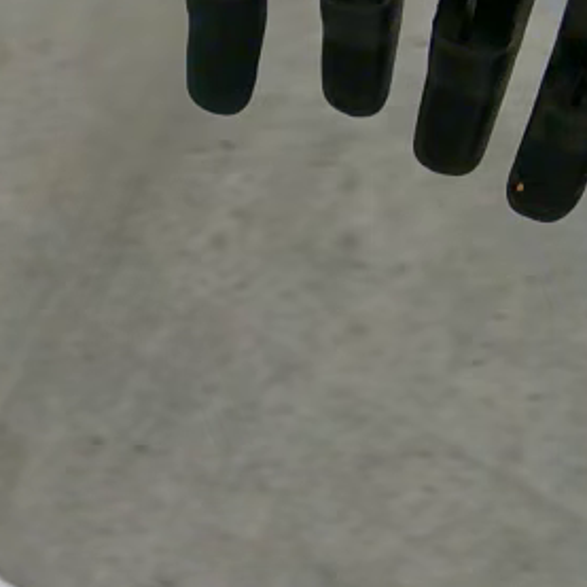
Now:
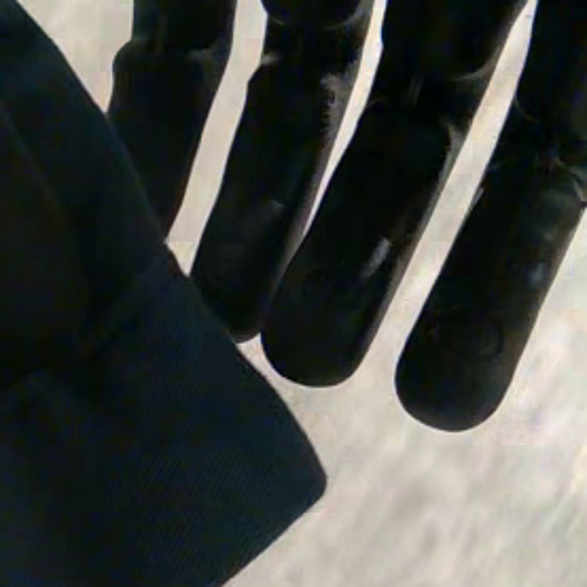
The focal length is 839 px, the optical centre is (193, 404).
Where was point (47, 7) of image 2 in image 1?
out of view
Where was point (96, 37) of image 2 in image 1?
out of view
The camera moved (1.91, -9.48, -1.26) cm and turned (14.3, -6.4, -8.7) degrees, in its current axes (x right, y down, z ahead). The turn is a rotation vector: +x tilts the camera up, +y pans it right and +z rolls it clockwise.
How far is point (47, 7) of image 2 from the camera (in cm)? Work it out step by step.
In image 1: out of view, so can't triangulate
Depth ≈ 91.7 cm
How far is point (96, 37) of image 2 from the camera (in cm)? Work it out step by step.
In image 1: out of view, so can't triangulate
Depth ≈ 88.8 cm
